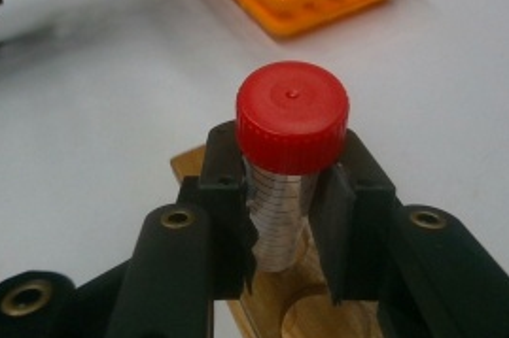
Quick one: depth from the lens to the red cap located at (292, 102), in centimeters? 8 centimeters.
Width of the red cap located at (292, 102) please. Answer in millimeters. 21 millimeters.
